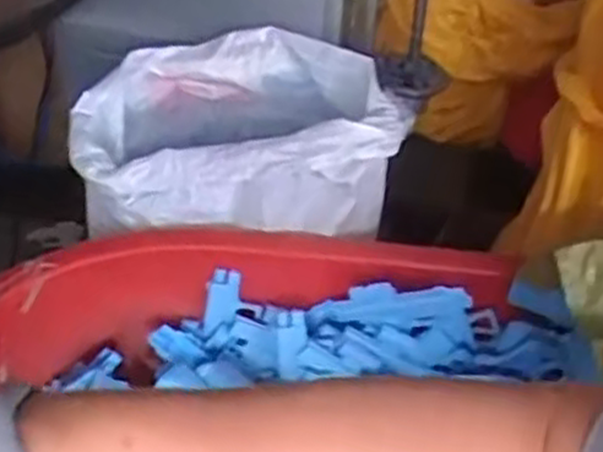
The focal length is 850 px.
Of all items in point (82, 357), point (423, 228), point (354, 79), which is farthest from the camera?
point (423, 228)

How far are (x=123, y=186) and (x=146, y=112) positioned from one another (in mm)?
261

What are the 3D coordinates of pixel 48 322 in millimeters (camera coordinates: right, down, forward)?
(-266, 102, 872)

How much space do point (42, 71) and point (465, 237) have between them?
73.7cm

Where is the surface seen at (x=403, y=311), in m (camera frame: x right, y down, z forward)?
(0.105, 0.089, 0.888)

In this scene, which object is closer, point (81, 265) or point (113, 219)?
point (81, 265)

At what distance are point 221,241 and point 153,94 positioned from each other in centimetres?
34.0

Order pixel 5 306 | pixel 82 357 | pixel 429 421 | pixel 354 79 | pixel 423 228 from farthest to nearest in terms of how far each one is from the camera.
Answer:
pixel 423 228 > pixel 354 79 > pixel 82 357 > pixel 5 306 > pixel 429 421

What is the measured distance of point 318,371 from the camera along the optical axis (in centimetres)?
88.8

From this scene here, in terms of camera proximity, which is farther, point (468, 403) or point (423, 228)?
point (423, 228)

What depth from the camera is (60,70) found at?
4.542ft

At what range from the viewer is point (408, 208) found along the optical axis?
1436 mm

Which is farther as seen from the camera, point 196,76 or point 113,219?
point 196,76

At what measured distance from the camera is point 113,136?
1.06m

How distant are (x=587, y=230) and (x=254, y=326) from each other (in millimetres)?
367

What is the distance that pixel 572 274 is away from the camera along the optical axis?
2.574 ft

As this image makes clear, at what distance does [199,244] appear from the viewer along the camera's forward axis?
90.2 cm

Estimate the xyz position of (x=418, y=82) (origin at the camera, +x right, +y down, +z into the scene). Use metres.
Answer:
(0.178, -0.220, 1.331)

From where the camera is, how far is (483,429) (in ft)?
1.16

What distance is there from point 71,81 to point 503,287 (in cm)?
82.5

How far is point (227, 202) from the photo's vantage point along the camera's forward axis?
93.8cm

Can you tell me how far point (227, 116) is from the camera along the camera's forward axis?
1178 mm

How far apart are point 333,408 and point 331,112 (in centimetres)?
81.5
